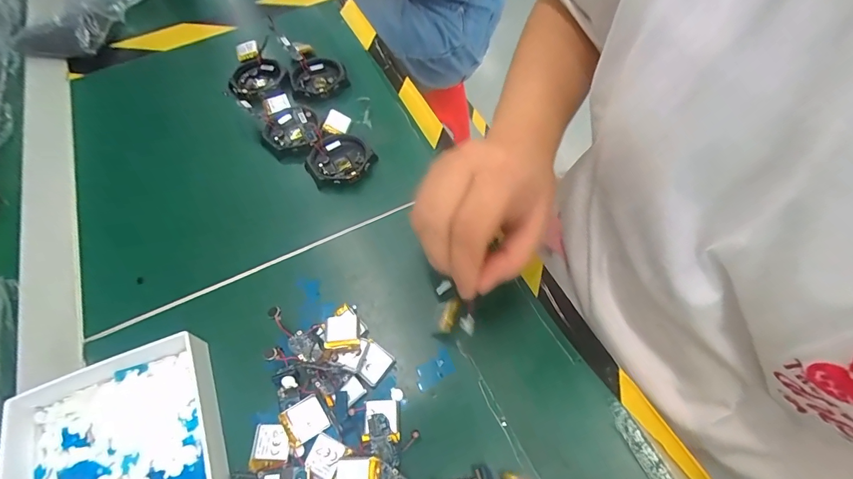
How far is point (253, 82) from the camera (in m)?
0.379
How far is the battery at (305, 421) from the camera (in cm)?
23.2
